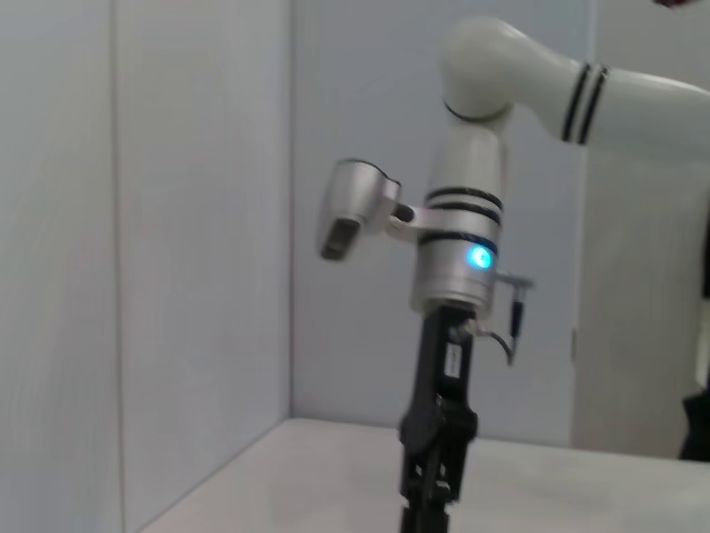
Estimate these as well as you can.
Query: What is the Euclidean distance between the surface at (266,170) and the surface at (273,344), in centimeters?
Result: 24.4 centimeters
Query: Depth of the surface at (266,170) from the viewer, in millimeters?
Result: 901 millimeters
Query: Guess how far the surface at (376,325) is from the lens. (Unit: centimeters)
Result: 96.7 centimeters
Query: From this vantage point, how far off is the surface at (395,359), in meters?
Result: 0.964 meters
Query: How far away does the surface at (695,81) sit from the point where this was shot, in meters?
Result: 1.782 meters
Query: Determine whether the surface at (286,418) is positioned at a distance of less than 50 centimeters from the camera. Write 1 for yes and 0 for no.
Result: 0
